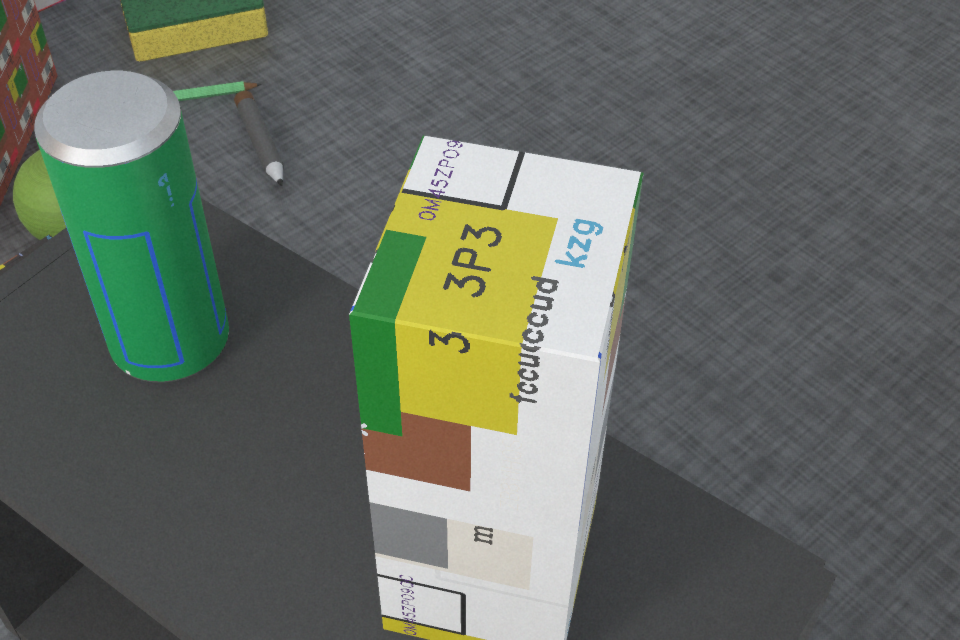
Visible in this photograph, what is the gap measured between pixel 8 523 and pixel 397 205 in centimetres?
39.8

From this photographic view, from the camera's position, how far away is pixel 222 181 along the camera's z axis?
38.03 inches

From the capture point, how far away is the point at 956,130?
101.2 centimetres

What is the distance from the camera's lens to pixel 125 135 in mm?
450

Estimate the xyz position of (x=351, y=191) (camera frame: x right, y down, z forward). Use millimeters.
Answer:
(-99, -99, 960)

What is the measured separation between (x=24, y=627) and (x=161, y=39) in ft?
1.755

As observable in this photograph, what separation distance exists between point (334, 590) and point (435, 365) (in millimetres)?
173

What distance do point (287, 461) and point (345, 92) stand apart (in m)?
0.575

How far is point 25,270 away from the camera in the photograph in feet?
1.929

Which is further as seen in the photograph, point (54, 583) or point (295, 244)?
point (295, 244)

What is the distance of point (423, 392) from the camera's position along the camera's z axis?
1.151 ft

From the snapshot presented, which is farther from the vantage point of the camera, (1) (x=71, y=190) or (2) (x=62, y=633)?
(2) (x=62, y=633)

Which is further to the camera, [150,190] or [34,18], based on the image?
[34,18]

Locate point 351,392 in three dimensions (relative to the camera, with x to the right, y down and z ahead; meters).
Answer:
(-0.056, 0.032, 0.543)

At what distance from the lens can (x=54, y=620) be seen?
2.330ft

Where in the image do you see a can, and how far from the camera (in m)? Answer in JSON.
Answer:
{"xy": [136, 221], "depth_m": 0.469}

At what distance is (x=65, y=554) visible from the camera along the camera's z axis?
71.3 cm

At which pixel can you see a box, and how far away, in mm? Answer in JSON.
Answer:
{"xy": [490, 385], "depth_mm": 341}

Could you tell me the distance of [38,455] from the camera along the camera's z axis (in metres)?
0.520
